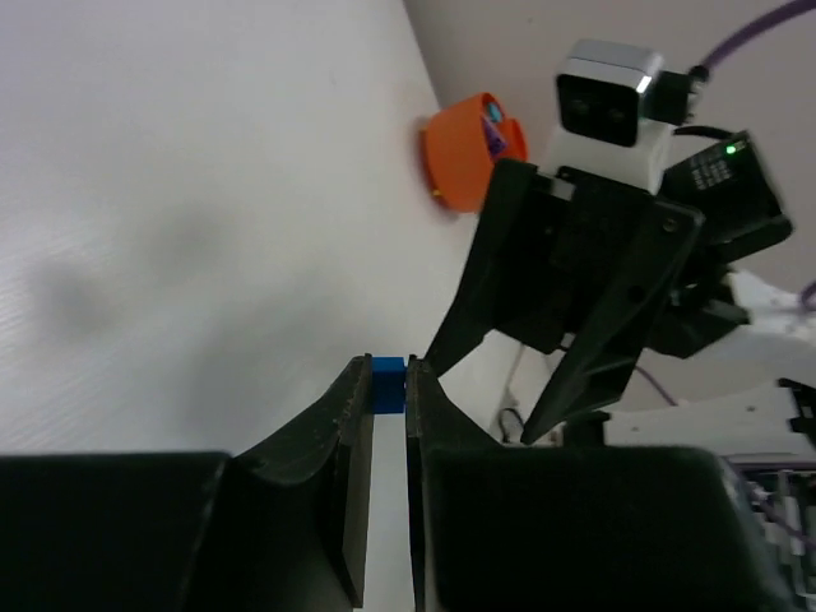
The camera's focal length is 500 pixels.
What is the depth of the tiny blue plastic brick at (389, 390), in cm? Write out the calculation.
True size ≈ 1.7 cm
Edge pixels: (389, 357), (389, 413)
Size in pixels = 413 − 357 = 56 px
Depth = focal length × true size / size in pixels = 500 × 1.7 / 56 = 15.2 cm
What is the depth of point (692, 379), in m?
0.85
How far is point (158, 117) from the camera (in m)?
0.33
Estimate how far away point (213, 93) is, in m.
0.37
